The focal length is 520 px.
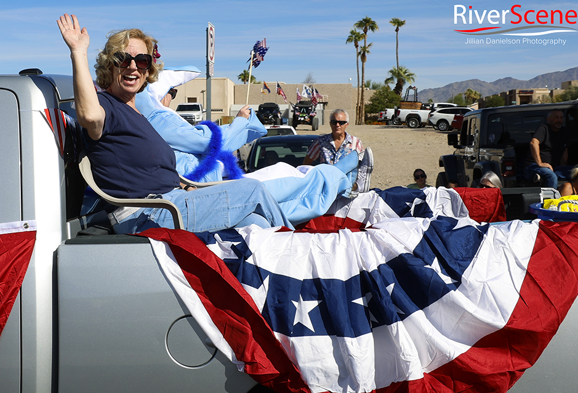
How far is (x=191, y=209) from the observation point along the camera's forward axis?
2278 millimetres

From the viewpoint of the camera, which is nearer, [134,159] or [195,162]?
[134,159]

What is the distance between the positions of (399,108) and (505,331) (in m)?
39.7

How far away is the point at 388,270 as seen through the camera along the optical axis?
1827mm

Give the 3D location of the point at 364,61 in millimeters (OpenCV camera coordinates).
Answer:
(7858, -14032, 53395)

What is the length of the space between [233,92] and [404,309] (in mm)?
47980

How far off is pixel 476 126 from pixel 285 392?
26.4 feet

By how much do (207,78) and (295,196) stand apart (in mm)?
3628

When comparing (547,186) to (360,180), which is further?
(547,186)

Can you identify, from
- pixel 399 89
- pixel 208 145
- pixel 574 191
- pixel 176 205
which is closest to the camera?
pixel 176 205

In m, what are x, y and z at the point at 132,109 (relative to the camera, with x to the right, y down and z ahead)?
(-0.74, -0.41, 2.45)

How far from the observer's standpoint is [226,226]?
2295mm

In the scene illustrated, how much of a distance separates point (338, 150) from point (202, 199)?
4.29 meters

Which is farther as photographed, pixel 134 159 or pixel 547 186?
pixel 547 186

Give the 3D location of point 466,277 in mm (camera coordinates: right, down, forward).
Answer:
(625, 284, 1812)

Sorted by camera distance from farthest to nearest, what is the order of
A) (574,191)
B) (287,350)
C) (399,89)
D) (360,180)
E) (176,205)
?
1. (399,89)
2. (574,191)
3. (360,180)
4. (176,205)
5. (287,350)

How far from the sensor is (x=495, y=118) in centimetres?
841

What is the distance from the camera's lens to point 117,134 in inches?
88.4

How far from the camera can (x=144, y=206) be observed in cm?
215

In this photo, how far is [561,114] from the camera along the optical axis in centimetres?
760

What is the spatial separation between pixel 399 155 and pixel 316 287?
68.7ft

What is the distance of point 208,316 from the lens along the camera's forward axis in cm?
175

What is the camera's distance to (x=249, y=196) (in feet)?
7.65
